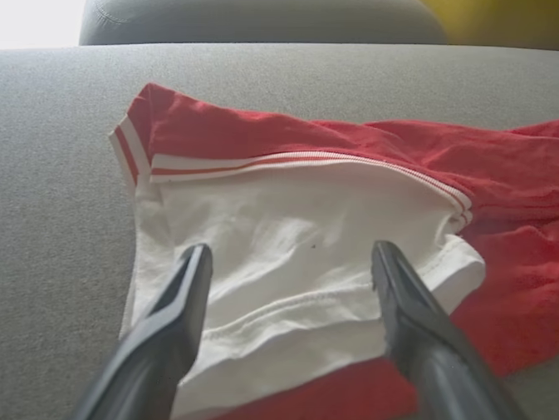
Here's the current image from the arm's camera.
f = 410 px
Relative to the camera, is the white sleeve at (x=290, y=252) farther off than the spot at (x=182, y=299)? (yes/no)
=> Yes
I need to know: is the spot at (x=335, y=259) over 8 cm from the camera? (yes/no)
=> Yes
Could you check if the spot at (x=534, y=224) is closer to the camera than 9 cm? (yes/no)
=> No
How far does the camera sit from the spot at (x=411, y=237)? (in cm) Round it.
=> 18 cm
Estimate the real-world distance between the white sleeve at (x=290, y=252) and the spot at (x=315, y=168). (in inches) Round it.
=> 2 in
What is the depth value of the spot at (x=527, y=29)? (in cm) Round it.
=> 64 cm
